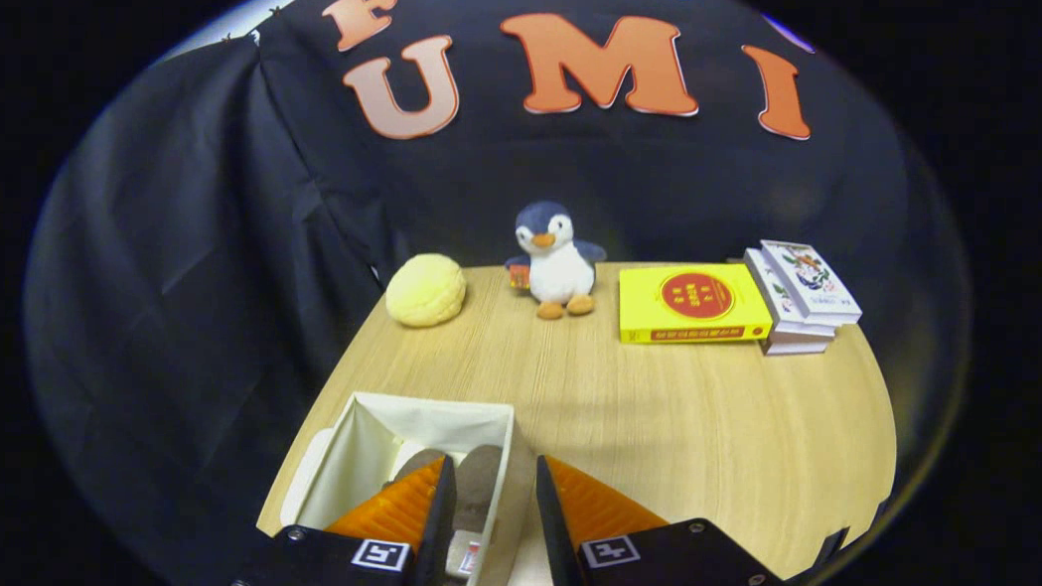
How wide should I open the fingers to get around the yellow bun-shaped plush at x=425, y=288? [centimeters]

approx. 16.7 cm

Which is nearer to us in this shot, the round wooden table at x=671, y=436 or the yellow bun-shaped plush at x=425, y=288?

the round wooden table

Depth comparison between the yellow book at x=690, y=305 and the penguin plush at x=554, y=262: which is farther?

the penguin plush

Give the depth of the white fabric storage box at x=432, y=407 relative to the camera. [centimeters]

approx. 31.0 cm

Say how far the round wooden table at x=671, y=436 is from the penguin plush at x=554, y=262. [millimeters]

approx. 373 mm

